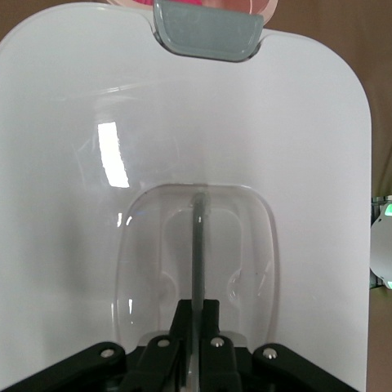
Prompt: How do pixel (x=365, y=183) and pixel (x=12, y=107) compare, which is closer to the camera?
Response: Pixel (x=12, y=107) is closer.

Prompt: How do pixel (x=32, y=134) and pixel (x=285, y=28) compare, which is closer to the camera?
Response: Pixel (x=32, y=134) is closer.

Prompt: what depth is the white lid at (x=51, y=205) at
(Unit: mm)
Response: Estimated at 176 mm.

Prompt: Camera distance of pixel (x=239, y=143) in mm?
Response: 193 mm.

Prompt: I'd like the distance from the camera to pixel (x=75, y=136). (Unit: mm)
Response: I'd say 179 mm.

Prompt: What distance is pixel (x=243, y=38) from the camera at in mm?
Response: 182 mm, roughly.

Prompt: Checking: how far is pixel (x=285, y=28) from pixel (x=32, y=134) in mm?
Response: ~545 mm

